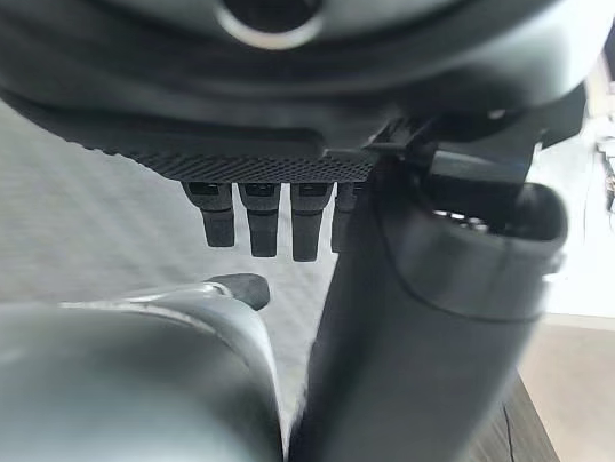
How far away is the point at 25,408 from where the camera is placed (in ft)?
0.209

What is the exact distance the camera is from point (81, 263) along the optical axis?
530 millimetres

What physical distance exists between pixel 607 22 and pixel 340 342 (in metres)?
0.074

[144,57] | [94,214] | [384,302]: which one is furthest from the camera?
[94,214]

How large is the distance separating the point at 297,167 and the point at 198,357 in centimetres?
6.1

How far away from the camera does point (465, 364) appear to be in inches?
2.76

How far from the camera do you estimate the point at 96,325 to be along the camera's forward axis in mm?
88

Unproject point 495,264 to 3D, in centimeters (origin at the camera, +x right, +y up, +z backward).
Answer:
(3.3, -0.6, -6.2)

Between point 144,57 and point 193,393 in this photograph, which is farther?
point 193,393

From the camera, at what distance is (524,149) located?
0.201 feet

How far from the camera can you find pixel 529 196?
0.067 m

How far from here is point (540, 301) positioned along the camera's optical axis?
6.4cm

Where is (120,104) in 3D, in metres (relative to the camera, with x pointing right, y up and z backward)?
(-0.031, 0.021, -0.058)

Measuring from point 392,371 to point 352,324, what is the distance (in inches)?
0.50

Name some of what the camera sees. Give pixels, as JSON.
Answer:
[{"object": "silver bulk", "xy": [93, 390]}]

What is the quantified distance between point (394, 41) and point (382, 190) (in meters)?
0.030

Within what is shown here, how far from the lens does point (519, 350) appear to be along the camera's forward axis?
0.224ft
